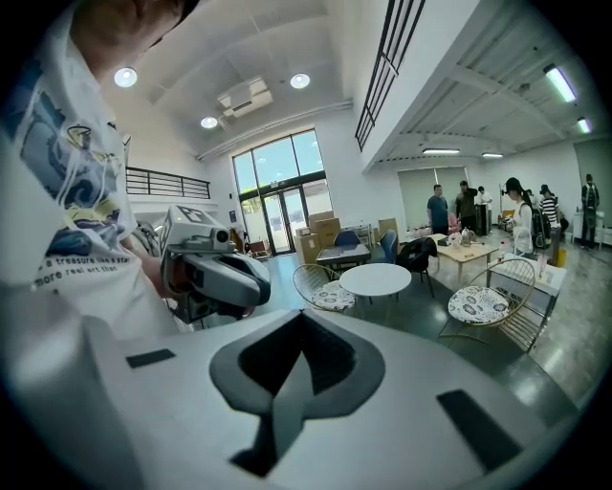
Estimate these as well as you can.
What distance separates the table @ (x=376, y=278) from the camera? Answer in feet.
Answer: 3.1 ft
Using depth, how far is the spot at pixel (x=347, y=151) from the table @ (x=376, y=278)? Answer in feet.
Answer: 16.3 ft
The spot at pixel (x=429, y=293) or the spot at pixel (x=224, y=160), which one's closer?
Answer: the spot at pixel (x=429, y=293)
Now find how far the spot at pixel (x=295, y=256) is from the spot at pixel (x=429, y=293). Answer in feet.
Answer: 13.8 ft
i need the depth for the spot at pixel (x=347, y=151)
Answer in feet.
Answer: 14.5 ft
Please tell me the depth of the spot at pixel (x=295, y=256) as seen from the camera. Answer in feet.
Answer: 17.0 ft
